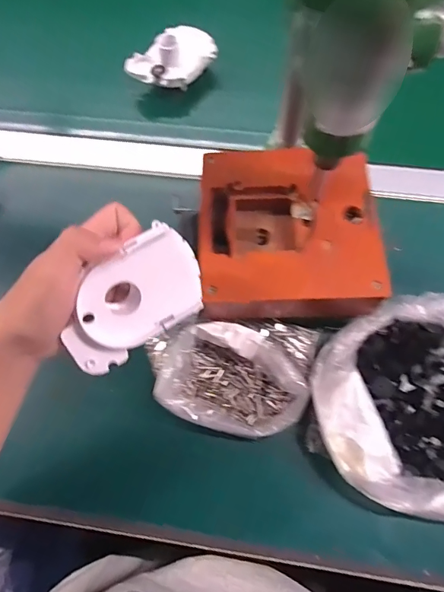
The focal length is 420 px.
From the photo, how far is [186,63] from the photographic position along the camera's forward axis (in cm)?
49.6

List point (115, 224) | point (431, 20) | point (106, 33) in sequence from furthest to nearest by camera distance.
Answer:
point (106, 33), point (115, 224), point (431, 20)

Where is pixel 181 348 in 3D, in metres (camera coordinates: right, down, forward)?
(-0.035, 0.045, 0.363)

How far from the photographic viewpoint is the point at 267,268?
35.2cm

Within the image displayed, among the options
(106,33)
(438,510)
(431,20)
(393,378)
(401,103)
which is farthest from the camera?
(106,33)

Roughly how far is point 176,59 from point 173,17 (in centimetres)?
116.8

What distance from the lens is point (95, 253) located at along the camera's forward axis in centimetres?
24.9

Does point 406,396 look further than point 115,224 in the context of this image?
Yes

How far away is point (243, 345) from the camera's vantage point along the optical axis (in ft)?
1.204

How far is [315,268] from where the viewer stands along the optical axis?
0.346 m

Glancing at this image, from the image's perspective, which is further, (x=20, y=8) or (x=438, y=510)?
(x=20, y=8)

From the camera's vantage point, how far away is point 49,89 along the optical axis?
1.384 m

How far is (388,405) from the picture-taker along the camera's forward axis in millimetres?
348

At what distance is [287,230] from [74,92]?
1342 mm

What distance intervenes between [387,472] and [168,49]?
47.3 cm

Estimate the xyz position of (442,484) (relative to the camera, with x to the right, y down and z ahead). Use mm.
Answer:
(168, 143, 323)

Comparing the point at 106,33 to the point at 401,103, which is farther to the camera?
the point at 106,33

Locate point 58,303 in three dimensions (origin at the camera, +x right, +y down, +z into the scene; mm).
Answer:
(-97, 5, 252)

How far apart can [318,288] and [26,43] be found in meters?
1.359

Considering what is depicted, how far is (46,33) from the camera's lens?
1.278 m

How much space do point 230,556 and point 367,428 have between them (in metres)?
0.160

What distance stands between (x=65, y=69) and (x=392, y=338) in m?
1.423

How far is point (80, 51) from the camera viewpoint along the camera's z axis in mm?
1363
